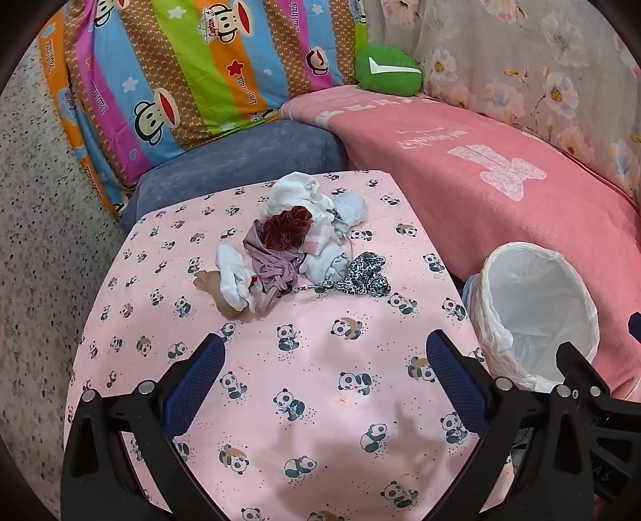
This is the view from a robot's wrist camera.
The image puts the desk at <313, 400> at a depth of 22.8 cm.
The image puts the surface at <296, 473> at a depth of 17.4 cm.
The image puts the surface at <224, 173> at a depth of 63.7 cm.
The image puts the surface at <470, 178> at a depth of 41.5 cm.
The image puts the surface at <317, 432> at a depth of 20.4 cm.
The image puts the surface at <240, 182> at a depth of 66.1 cm.
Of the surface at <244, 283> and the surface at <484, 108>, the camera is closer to the surface at <244, 283>.
